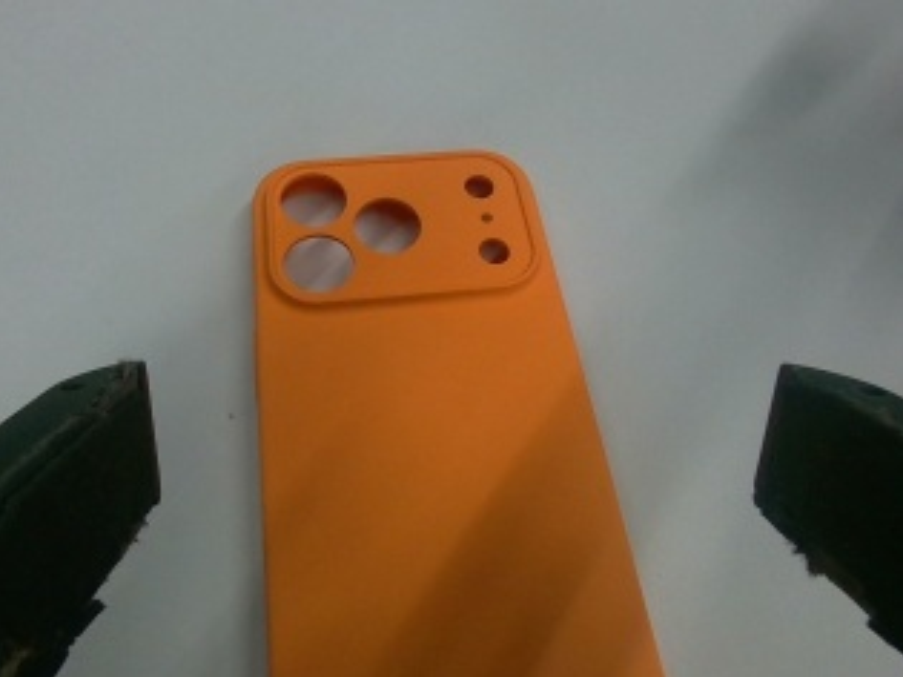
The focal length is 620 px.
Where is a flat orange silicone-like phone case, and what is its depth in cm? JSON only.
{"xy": [440, 460], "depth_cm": 13.0}
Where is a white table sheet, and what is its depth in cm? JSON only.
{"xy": [10, 173], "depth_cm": 17.3}
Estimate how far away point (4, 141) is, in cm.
17.7
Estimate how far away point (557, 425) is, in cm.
13.4
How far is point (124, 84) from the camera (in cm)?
18.8
